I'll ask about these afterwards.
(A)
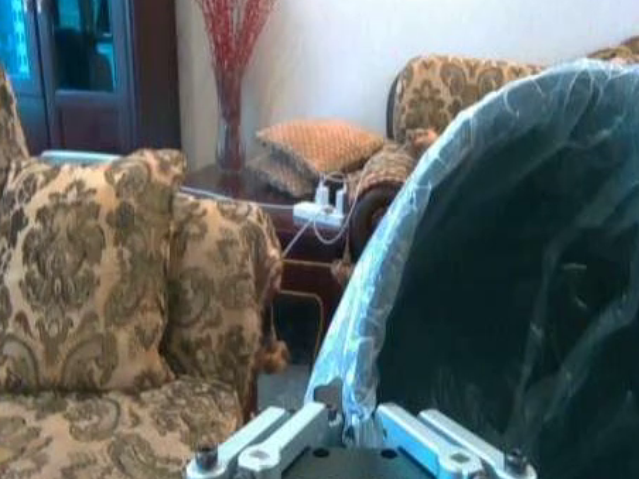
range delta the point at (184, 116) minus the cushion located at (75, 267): 155.2 cm
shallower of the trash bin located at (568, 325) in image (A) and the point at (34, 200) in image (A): the trash bin located at (568, 325) in image (A)
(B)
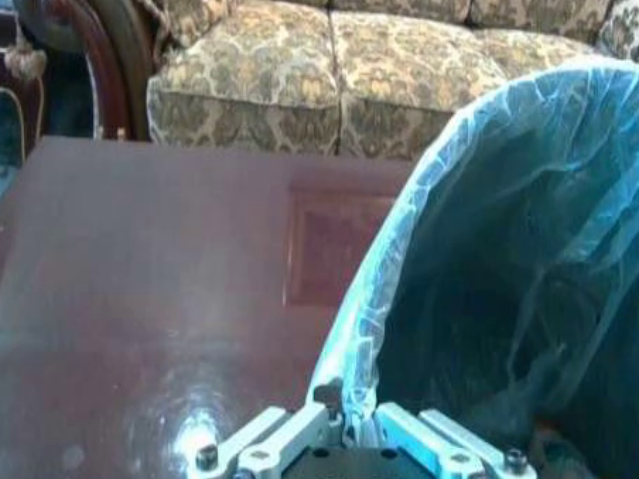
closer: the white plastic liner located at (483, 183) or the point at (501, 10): the white plastic liner located at (483, 183)
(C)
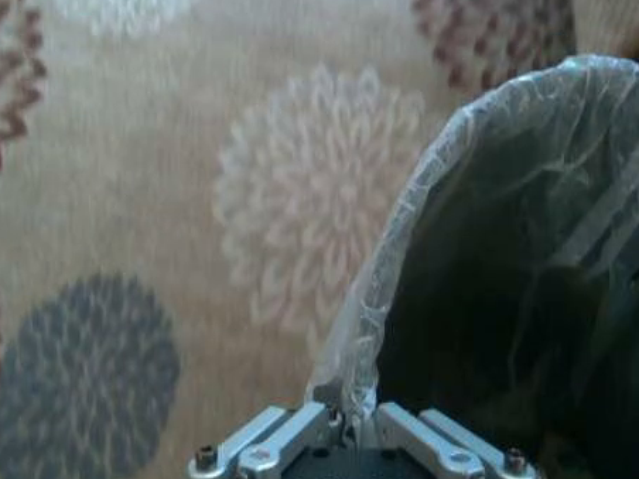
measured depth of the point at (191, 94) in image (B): 120.3 cm
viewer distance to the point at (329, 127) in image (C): 75.9 cm
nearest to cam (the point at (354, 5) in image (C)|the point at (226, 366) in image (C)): the point at (226, 366) in image (C)
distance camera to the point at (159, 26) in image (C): 83.6 cm
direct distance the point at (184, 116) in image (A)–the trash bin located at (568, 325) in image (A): 239.7 cm
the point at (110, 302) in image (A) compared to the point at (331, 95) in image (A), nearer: the point at (110, 302) in image (A)
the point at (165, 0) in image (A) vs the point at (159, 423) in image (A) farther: the point at (165, 0) in image (A)
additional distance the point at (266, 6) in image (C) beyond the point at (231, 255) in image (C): 13.4 cm
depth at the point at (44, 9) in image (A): 203.3 cm
